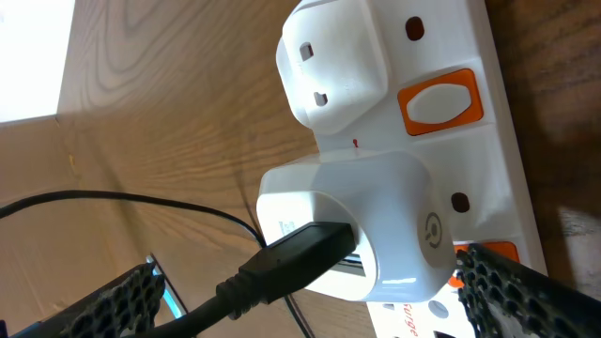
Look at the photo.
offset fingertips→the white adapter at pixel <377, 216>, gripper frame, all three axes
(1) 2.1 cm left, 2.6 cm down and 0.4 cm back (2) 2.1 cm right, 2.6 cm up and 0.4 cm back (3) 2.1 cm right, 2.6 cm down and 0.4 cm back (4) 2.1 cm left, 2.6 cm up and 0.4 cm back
2
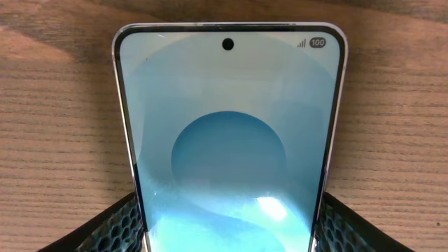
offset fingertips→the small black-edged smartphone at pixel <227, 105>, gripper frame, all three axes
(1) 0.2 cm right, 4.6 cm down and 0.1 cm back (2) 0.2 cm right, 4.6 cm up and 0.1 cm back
2
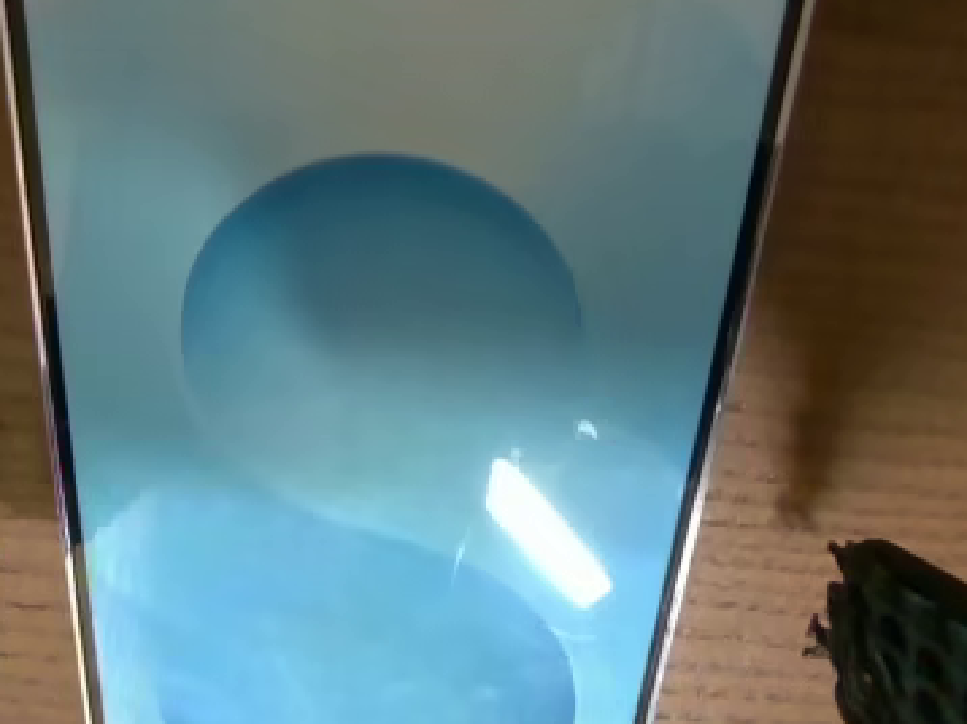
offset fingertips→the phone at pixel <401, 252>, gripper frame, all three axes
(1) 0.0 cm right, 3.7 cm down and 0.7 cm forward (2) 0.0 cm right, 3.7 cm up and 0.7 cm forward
2
